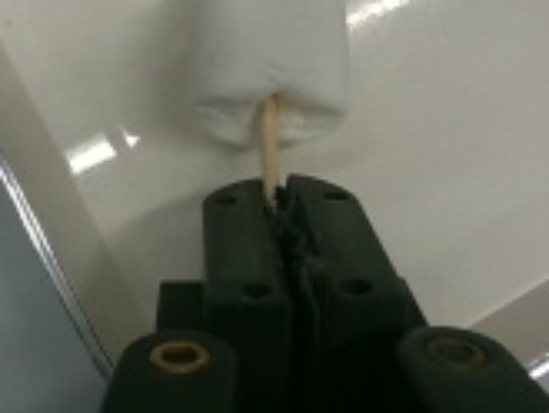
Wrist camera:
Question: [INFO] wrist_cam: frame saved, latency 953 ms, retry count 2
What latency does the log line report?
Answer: 953 ms

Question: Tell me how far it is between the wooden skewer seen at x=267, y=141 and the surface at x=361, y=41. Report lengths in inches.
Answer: Close to 1.6 inches.

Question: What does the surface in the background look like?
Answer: It is a pale, glossy surface with bright reflections of light on it.

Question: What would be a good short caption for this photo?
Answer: Gripper pinching a thin stick

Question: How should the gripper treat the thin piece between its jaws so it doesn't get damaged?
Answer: Grip it lightly and avoid bending it

